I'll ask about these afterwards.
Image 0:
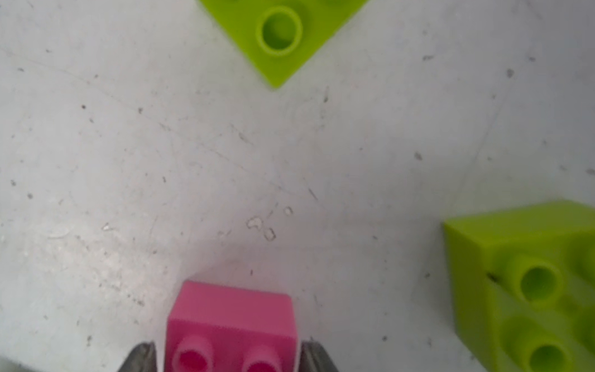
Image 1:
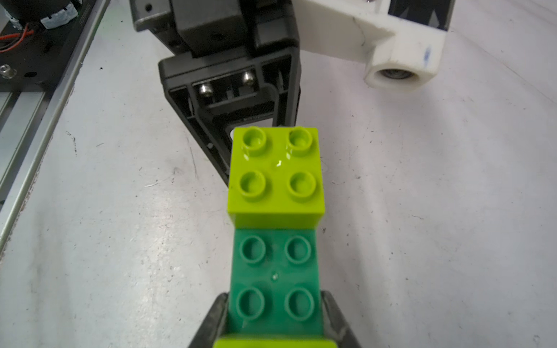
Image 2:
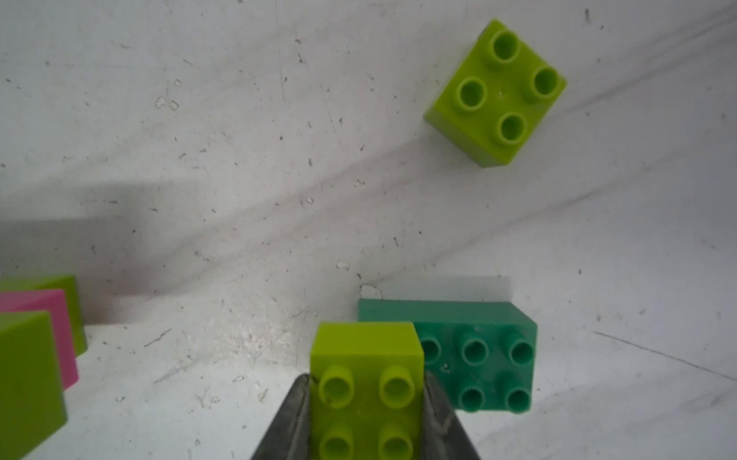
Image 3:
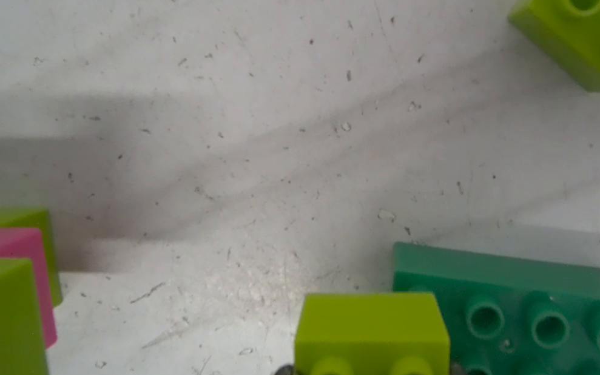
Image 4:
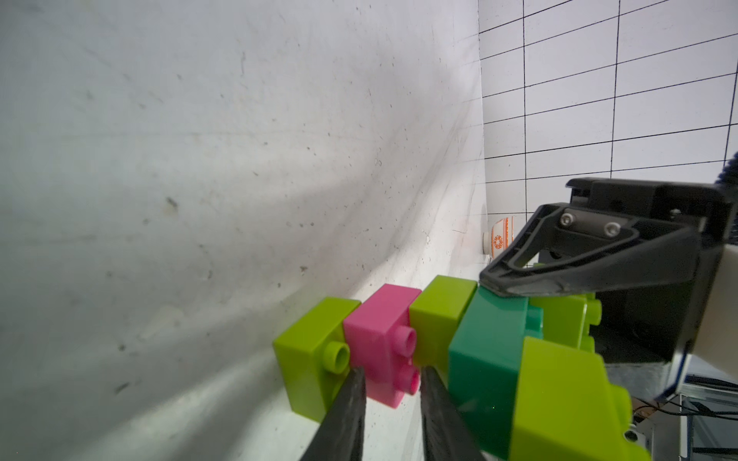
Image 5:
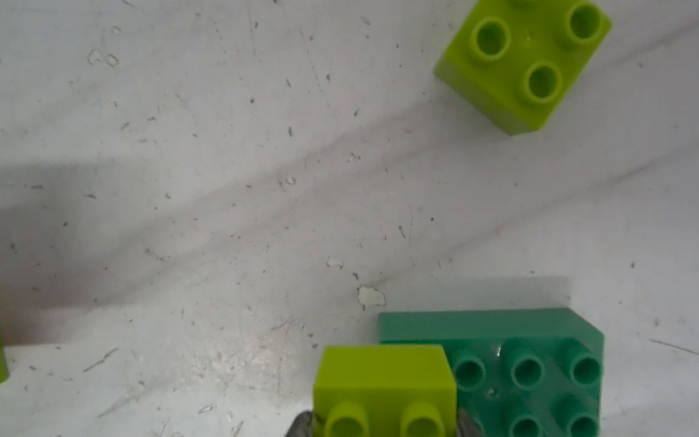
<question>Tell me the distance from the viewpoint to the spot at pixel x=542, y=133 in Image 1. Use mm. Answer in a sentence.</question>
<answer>From where the picture was taken, the spot at pixel x=542, y=133 in Image 1 is about 222 millimetres away.</answer>
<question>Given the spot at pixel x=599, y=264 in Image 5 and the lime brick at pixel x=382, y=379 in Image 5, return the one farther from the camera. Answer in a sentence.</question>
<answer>Of the spot at pixel x=599, y=264 in Image 5 and the lime brick at pixel x=382, y=379 in Image 5, the one sitting further away is the spot at pixel x=599, y=264 in Image 5.</answer>
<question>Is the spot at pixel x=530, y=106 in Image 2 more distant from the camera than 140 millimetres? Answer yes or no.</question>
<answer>No</answer>
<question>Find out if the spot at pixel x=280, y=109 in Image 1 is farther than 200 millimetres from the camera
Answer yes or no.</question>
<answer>No</answer>
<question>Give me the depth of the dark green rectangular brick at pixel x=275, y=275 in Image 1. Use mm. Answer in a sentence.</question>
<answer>In camera coordinates, the dark green rectangular brick at pixel x=275, y=275 in Image 1 has a depth of 84 millimetres.</answer>
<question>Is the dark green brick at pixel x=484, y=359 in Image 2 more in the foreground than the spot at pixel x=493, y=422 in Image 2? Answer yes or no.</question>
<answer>Yes</answer>
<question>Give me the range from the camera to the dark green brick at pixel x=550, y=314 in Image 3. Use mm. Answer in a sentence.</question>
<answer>The camera depth at the dark green brick at pixel x=550, y=314 in Image 3 is 93 millimetres.</answer>
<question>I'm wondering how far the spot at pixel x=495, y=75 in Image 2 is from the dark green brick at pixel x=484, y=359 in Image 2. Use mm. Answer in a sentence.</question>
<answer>Measured in 3D, the distance from the dark green brick at pixel x=484, y=359 in Image 2 to the spot at pixel x=495, y=75 in Image 2 is 86 millimetres.</answer>
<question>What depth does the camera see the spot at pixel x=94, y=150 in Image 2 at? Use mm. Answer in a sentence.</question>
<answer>The depth of the spot at pixel x=94, y=150 in Image 2 is 114 millimetres.</answer>
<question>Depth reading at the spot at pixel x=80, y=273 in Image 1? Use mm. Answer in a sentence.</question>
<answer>By my estimate, the spot at pixel x=80, y=273 in Image 1 is 156 millimetres from the camera.</answer>
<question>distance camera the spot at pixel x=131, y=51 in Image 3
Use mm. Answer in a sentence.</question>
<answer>In camera coordinates, the spot at pixel x=131, y=51 in Image 3 has a depth of 130 millimetres.</answer>
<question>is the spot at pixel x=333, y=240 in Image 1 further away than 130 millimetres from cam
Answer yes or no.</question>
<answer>Yes</answer>
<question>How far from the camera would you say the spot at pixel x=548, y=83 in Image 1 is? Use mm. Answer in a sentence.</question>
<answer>The image puts the spot at pixel x=548, y=83 in Image 1 at a depth of 250 millimetres.</answer>
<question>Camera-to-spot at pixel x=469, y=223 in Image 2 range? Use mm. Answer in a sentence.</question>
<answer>The spot at pixel x=469, y=223 in Image 2 lies at roughly 118 millimetres from the camera.</answer>
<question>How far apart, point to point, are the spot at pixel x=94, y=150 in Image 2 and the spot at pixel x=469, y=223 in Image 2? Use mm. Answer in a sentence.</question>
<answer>The estimated distance from the spot at pixel x=469, y=223 in Image 2 to the spot at pixel x=94, y=150 in Image 2 is 146 millimetres.</answer>
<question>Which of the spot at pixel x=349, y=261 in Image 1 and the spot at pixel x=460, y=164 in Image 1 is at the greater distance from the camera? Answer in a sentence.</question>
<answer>Of the spot at pixel x=349, y=261 in Image 1 and the spot at pixel x=460, y=164 in Image 1, the one farther from the camera is the spot at pixel x=460, y=164 in Image 1.</answer>
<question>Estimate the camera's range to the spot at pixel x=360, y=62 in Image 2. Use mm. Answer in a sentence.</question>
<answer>The distance between the lens and the spot at pixel x=360, y=62 in Image 2 is 109 millimetres.</answer>
